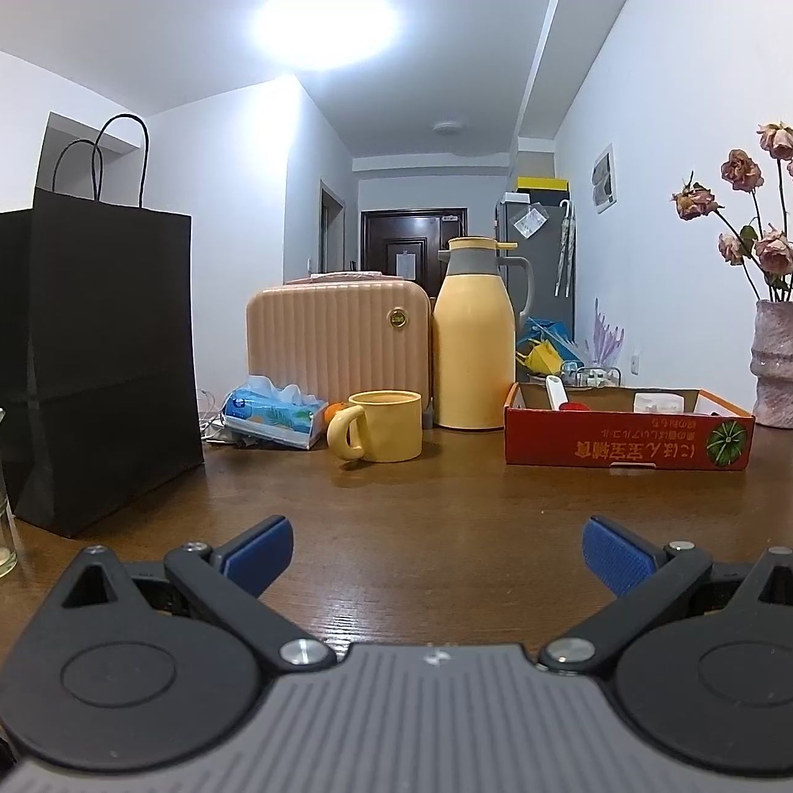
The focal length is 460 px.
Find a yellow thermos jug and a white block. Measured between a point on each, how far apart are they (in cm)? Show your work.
Yellow thermos jug: pixel (473, 342), depth ≈ 72.4 cm
White block: pixel (658, 403), depth ≈ 54.9 cm
Difference across the image ≈ 25.2 cm
Depth difference = 72.4 − 54.9 = 17.5 cm
Straight-line distance = √(difference across the image² + depth difference²) = √(25.2² + 17.5²) = 30.7 cm
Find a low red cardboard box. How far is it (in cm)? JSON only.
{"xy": [627, 434], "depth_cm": 52.7}
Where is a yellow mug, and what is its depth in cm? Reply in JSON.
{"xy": [383, 426], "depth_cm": 57.3}
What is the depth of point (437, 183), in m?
4.763
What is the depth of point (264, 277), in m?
2.829
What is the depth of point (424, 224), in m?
4.886
